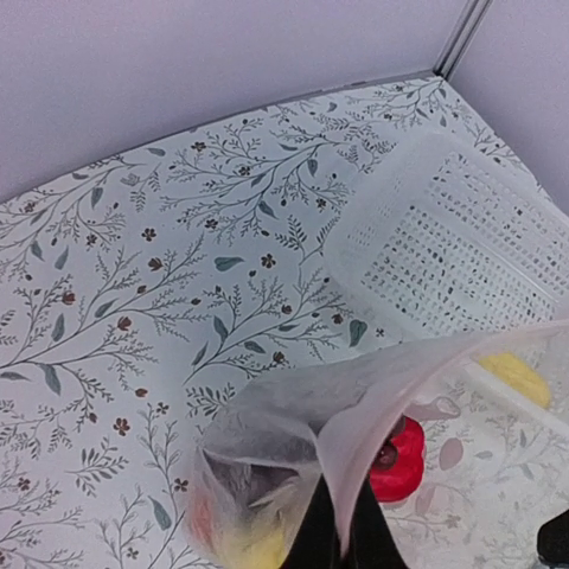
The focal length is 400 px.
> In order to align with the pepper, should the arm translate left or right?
It's right for the pepper.
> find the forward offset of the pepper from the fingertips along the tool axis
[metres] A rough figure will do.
0.11 metres along the approach axis.
